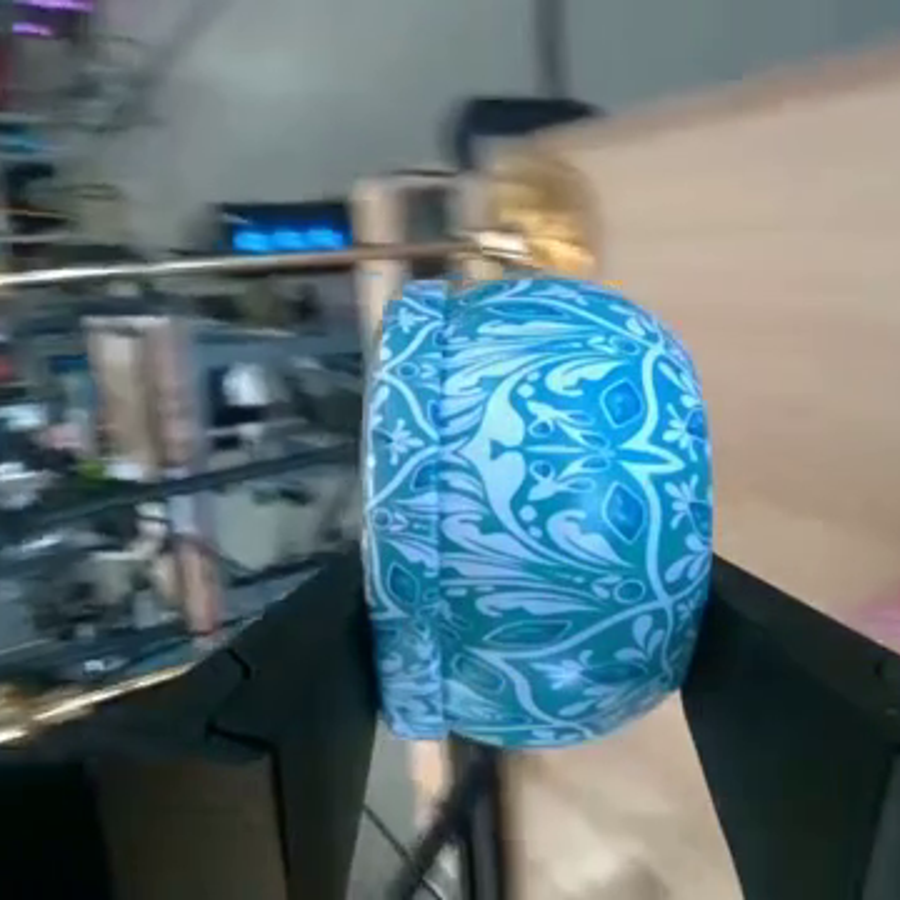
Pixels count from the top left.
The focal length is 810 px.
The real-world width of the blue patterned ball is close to 38mm.
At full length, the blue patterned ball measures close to 56mm.
